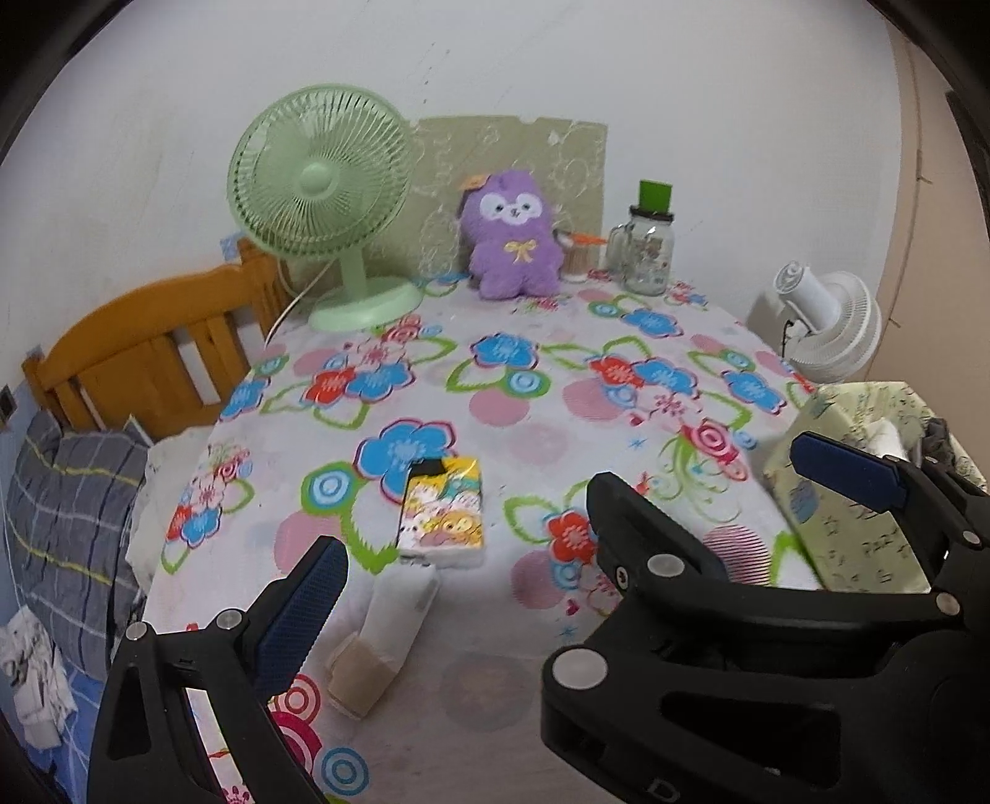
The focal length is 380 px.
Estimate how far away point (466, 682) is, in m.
0.169
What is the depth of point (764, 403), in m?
0.343
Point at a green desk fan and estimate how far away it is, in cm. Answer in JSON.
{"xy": [322, 198], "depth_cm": 31.8}
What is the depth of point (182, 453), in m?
0.420
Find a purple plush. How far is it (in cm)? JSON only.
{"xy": [514, 239], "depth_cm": 49.0}
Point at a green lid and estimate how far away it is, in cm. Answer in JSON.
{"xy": [655, 196], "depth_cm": 45.9}
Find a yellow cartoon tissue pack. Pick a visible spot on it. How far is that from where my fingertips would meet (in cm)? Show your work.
Where the fingertips would meet: pixel (498, 531), depth ≈ 13.1 cm
Yellow cartoon tissue pack: pixel (443, 511), depth ≈ 22.7 cm
Forward = object depth − fingertip depth = 22.7 − 13.1 = 9.6 cm
Right of the fingertips ≈ -3.4 cm
Down from the fingertips ≈ 1.3 cm
Total distance = √(forward² + right² + down²) = √(9.6² + (-3.4)² + 1.3²) = 10.3 cm
